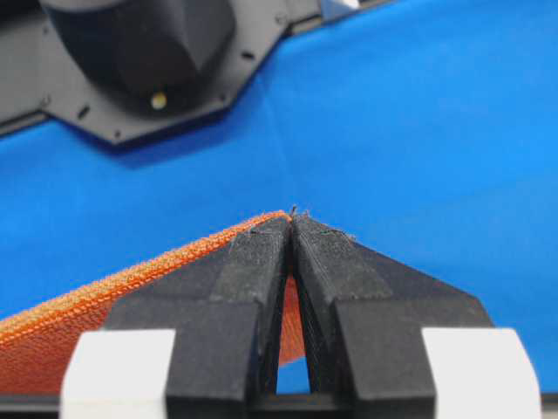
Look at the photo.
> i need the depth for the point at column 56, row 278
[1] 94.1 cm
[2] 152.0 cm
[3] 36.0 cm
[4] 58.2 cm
3
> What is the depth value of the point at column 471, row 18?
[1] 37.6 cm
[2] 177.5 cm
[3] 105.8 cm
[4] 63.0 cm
1
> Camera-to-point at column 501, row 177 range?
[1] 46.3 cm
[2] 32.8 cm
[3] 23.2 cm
2
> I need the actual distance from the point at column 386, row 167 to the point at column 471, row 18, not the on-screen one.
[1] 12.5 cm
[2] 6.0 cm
1
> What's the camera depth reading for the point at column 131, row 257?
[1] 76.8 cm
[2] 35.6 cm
2
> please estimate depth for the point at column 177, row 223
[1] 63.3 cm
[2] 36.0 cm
2
